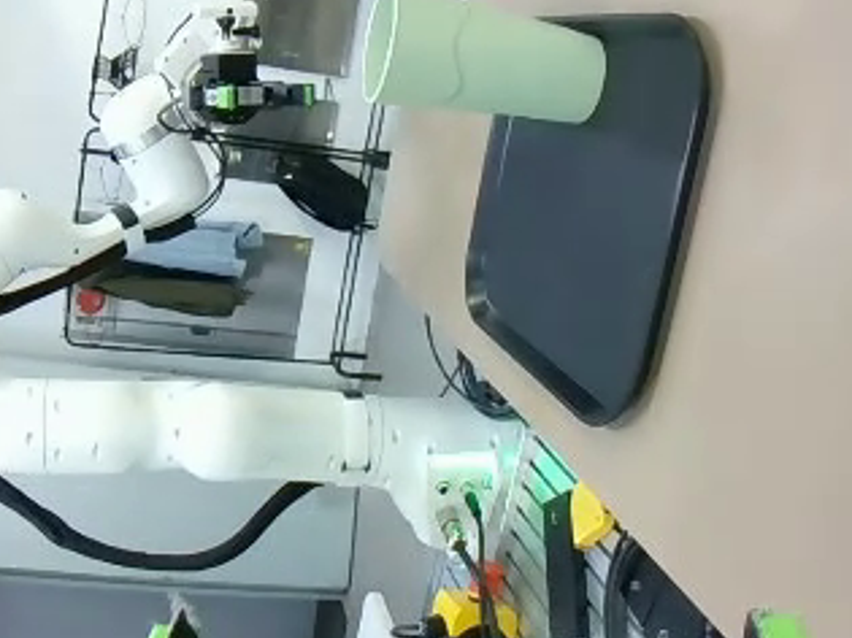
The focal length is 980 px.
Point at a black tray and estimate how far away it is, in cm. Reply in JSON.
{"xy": [585, 201], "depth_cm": 68.5}
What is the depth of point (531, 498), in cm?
106.7
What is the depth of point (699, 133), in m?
0.539
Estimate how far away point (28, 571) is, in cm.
475.1
